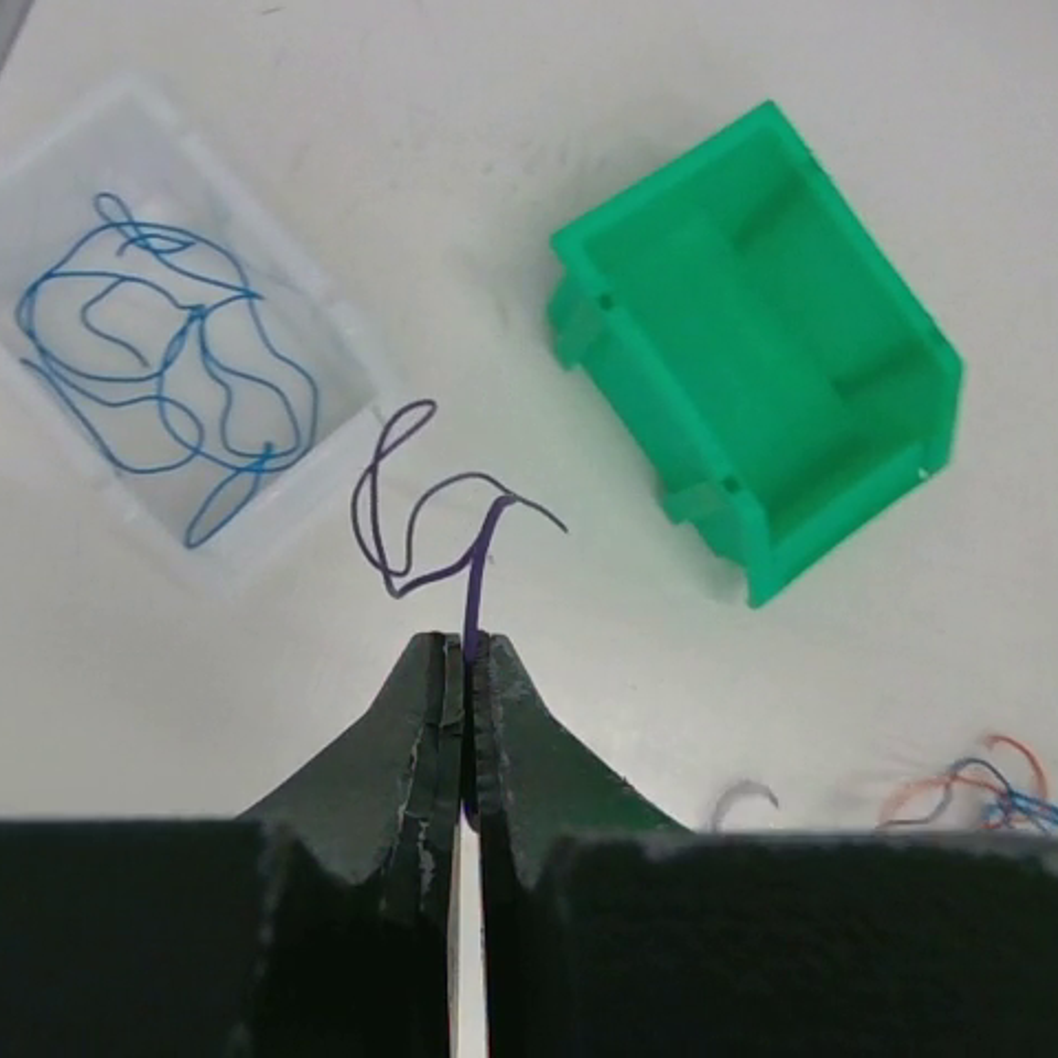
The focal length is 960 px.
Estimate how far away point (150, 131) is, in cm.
40.3
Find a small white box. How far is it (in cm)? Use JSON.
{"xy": [206, 309], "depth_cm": 44.1}
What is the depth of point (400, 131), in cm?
46.6
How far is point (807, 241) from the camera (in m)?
0.42
